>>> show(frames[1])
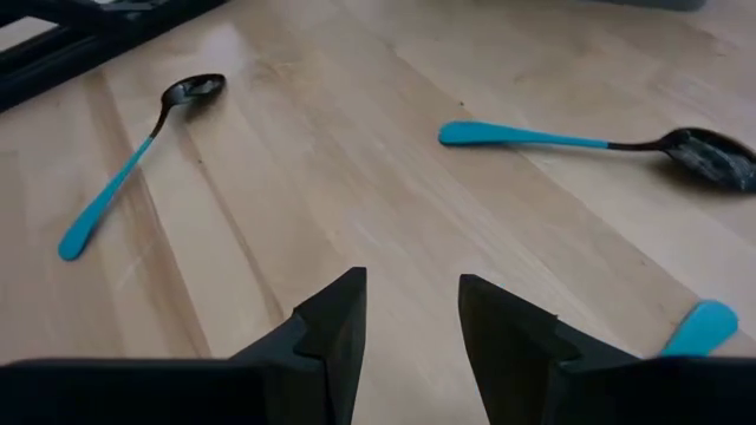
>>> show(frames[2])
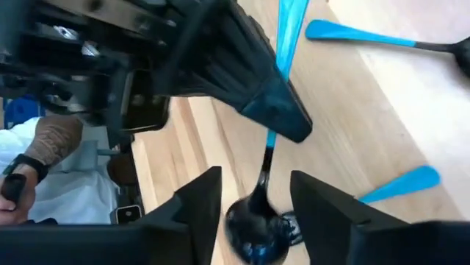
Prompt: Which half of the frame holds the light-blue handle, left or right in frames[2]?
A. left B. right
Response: B

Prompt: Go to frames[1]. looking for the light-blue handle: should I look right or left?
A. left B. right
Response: A

